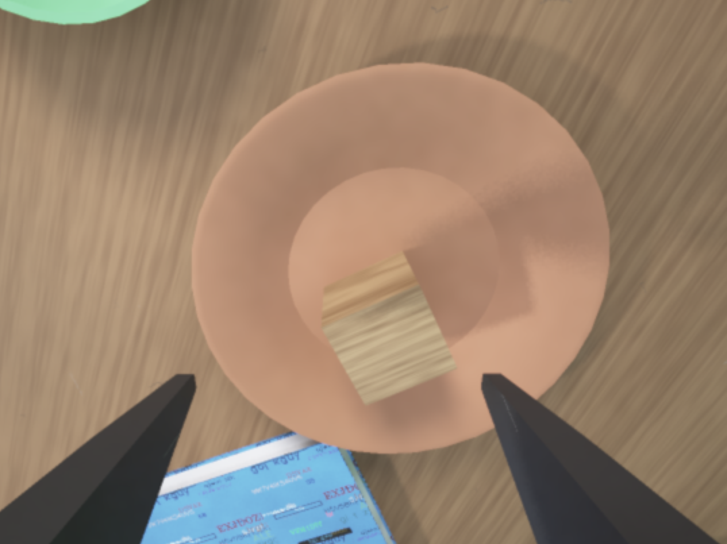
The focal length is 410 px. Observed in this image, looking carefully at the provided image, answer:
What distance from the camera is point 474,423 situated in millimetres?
190

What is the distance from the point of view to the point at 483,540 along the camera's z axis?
0.808 ft

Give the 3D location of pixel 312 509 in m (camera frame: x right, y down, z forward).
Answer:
(-0.026, 0.121, 0.209)

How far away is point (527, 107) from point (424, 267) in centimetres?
7.2

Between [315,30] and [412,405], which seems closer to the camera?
[315,30]

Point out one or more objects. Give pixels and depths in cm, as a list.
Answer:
- cube (384,330): 14.6 cm
- plate (374,199): 16.7 cm

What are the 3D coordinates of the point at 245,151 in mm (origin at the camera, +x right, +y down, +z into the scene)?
(-41, -42, 141)

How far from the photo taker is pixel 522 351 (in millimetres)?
185

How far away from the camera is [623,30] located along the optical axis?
0.156m

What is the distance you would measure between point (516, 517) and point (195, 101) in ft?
0.886

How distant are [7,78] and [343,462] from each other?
213mm

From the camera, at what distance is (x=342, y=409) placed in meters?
0.190

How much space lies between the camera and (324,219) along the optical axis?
0.554ft

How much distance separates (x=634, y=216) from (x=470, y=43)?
0.101 m

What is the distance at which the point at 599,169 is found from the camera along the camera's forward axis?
0.569 ft

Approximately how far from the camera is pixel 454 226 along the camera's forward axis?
17.4 cm
